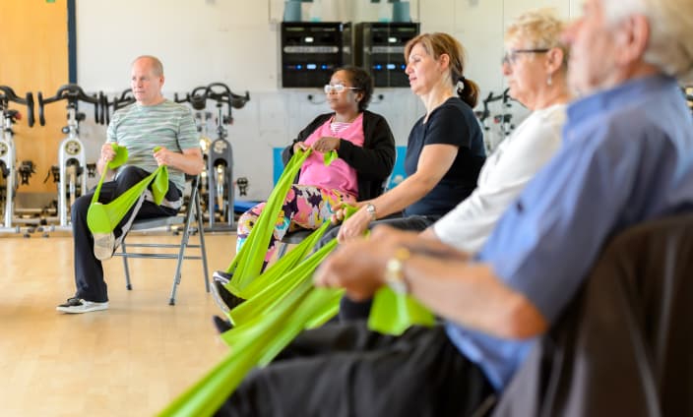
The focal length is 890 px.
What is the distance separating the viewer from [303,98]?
9.35 m

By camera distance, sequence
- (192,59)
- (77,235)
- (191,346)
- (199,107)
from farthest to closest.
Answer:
(192,59) > (199,107) > (77,235) > (191,346)

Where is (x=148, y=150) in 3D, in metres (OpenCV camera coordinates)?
(-1.04, -0.30, 4.64)

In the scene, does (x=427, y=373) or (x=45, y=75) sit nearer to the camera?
(x=427, y=373)

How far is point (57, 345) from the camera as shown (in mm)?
3740

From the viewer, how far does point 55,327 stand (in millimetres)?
4074

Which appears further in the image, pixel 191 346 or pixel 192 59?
pixel 192 59

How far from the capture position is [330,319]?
86.0 inches

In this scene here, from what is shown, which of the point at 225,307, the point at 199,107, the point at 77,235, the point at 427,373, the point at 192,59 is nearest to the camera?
the point at 427,373

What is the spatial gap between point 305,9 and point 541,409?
8446mm

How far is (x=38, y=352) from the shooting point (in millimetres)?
3613

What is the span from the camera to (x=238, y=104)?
8164 millimetres

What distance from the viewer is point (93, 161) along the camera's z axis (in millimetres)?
9062

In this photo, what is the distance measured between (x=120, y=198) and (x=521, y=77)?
2733 mm

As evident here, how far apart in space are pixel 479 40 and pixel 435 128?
3.95 meters

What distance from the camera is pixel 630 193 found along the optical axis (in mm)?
1166

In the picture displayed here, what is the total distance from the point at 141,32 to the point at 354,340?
26.8 feet

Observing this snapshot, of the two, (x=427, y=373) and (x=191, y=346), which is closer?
(x=427, y=373)

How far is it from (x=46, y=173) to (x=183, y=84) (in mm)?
1737

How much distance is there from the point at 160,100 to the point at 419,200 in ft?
7.13

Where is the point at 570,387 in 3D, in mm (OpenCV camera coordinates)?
(295, 236, 1168)

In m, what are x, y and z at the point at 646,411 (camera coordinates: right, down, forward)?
(0.39, 0.26, 1.14)

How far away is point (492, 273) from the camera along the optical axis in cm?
119
